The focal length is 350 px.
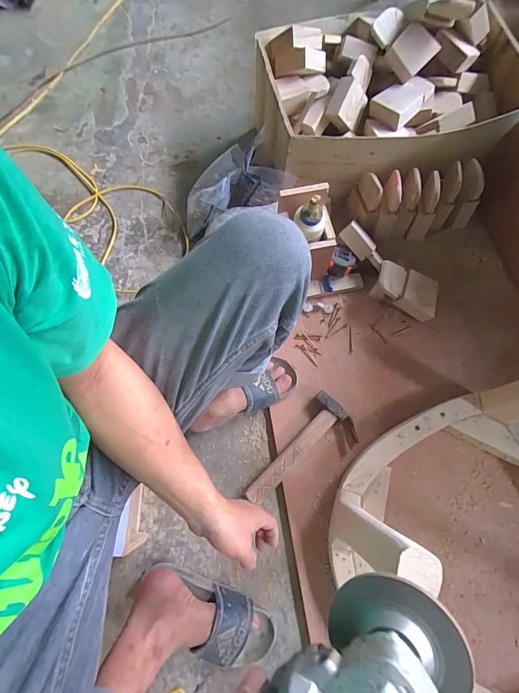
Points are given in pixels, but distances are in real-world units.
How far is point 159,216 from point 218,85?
500 mm

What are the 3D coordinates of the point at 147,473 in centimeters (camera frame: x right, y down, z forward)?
(-12.9, 14.6, 40.6)

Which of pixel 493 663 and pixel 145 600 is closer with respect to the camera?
pixel 145 600

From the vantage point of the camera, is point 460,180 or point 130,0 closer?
point 460,180

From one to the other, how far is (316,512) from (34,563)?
0.500 meters

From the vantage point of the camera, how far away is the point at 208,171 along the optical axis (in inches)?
34.56

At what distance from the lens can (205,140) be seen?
1018 mm

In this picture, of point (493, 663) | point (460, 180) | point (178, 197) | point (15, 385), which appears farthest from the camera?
point (178, 197)

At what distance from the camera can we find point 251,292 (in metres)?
0.352

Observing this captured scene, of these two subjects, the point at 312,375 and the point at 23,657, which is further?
the point at 312,375

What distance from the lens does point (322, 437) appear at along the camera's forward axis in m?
0.728

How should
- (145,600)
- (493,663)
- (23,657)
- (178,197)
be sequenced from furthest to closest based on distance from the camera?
(178,197) → (493,663) → (145,600) → (23,657)

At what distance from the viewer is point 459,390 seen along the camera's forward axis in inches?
29.17

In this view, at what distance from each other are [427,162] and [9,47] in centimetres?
135.3

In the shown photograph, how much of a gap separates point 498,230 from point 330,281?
423mm

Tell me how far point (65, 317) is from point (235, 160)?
27.41 inches

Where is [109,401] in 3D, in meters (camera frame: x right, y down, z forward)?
(-0.158, 0.058, 0.370)

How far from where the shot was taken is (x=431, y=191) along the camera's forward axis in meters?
0.769

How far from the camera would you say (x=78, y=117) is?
103.4 cm

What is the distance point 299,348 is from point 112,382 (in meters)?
0.483

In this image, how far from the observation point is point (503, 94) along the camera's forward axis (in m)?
0.862

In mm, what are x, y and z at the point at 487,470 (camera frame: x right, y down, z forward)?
(455, 248, 704)

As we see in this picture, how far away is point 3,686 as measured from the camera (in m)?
0.328
